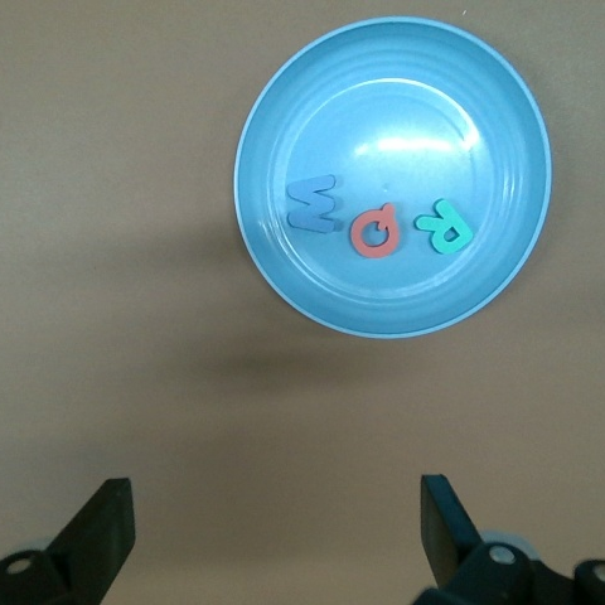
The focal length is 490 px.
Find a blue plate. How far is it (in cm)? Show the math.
Pixel: (392, 167)
Edge pixels: (235, 177), (551, 177)
Apparent span = 551 - 235 = 316 px
True span ~ 19.6 cm
Depth = focal length * true span / apparent span = 490 * 19.6 / 316 = 30.4 cm
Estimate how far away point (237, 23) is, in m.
0.31
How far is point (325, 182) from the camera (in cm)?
32.7
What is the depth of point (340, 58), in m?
0.30
